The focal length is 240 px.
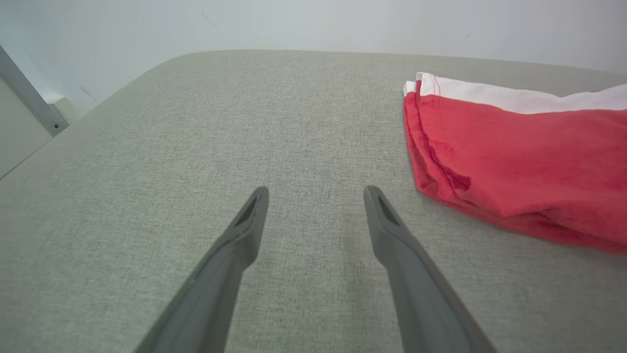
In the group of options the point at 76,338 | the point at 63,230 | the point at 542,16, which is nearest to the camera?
the point at 76,338

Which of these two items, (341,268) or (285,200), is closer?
(341,268)

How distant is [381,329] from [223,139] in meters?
0.186

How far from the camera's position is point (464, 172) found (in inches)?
5.73

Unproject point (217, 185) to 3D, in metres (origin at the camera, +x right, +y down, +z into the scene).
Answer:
(-0.072, -0.002, 0.178)

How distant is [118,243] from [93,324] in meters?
0.048

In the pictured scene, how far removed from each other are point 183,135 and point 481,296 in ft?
0.840

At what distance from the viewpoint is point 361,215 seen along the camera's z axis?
6.28 inches

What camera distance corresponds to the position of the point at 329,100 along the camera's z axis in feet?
0.807

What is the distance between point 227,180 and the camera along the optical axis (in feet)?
0.592

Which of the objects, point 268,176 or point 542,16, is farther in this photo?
point 542,16

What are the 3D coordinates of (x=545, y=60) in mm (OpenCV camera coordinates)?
(537, -297, 521)

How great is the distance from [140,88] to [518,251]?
42.0 centimetres

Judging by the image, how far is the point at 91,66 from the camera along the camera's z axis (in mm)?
599

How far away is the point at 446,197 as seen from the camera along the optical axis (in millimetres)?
143

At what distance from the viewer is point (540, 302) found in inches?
4.98

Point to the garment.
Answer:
(519,161)

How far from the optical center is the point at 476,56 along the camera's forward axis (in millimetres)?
538
